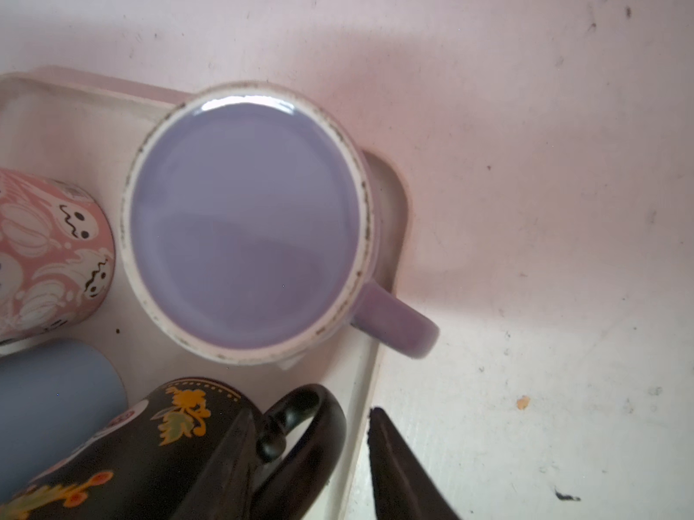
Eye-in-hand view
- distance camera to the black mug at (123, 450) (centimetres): 10.0
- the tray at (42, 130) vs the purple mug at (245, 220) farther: tray
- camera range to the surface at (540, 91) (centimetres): 16.7
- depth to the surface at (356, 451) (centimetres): 16.7
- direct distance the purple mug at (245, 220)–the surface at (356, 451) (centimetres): 14.6
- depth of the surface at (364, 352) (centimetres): 16.6
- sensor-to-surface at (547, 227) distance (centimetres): 16.9
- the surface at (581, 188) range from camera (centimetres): 16.9
